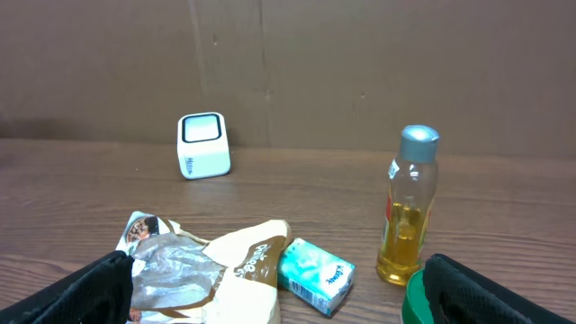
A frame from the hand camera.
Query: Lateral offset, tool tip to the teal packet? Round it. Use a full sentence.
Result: I need to move sideways to line up with the teal packet, and the move is 0.03 meters right.
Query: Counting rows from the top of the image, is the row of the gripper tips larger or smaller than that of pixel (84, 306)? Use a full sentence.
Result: The row number is smaller for the gripper tips.
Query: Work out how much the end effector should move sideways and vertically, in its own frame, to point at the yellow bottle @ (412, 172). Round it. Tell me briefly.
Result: Move the gripper 0.11 meters right and 0.05 meters down.
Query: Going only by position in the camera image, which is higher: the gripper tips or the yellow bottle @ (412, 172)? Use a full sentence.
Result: In the camera image, the yellow bottle @ (412, 172) appears higher than the gripper tips.
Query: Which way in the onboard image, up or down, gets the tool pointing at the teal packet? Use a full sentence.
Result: In the gripper's camera frame, the direction toward the teal packet is down.
